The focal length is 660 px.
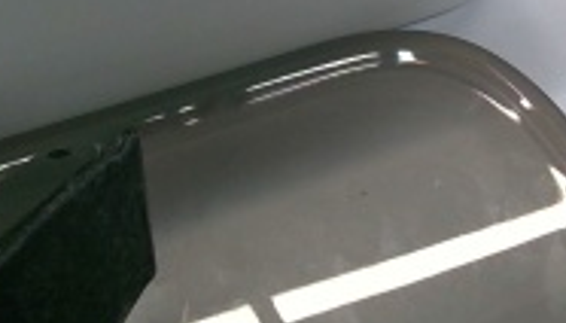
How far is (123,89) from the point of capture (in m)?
0.134

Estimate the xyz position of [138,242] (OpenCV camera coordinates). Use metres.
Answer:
(-0.018, 0.010, 0.089)

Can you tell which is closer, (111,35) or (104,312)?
(104,312)

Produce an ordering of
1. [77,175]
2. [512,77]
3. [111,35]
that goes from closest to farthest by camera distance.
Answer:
[77,175], [111,35], [512,77]

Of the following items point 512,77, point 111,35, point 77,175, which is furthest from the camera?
point 512,77

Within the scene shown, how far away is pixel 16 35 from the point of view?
0.113m

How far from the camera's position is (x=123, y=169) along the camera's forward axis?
0.280ft

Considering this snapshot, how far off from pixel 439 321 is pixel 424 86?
52 mm

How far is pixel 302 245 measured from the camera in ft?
0.408

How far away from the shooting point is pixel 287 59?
144 mm

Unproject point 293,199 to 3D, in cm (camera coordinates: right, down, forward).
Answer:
(0.3, 0.7, 12.9)

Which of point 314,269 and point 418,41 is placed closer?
point 314,269

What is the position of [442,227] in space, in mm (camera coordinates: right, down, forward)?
(31, 13, 125)

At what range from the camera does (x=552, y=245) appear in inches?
4.78

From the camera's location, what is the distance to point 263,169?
0.132 metres

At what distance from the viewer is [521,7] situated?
16.4 cm

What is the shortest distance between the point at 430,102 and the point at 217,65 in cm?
4.5

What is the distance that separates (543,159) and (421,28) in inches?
1.85

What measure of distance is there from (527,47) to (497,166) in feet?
0.139

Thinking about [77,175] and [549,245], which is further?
[549,245]

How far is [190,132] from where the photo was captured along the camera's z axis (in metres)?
0.136

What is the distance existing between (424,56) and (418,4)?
0.014 m
